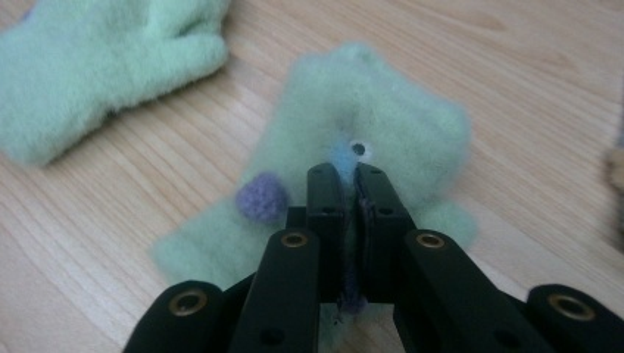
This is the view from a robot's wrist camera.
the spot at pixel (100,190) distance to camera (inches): 5
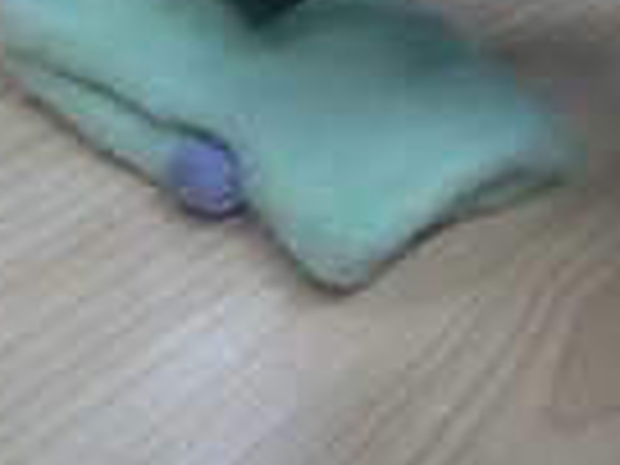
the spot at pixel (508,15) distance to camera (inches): 10
